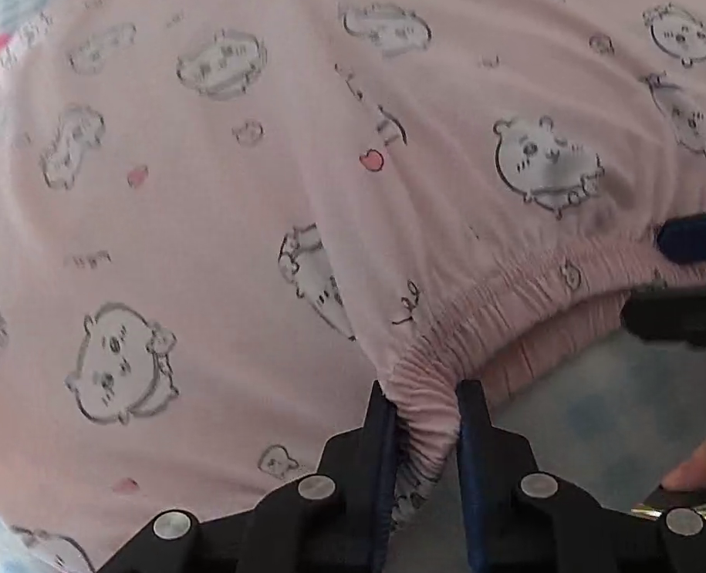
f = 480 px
Checking the point at (282, 294) against the point at (527, 21), the farther from the camera turns out to be the point at (527, 21).
Along the camera's viewing axis, the point at (685, 252) is 5.6 inches out.
The point at (606, 197) lies at roughly 6.0 inches from the camera.
